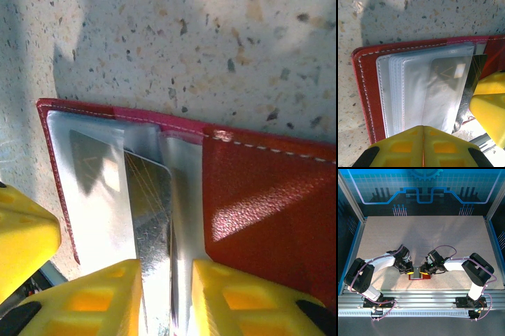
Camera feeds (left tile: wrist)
<question>How distant is the shiny card at x=147, y=204 from the gripper fingertips? Measure in cm. Number only.</question>
<answer>2.5</answer>
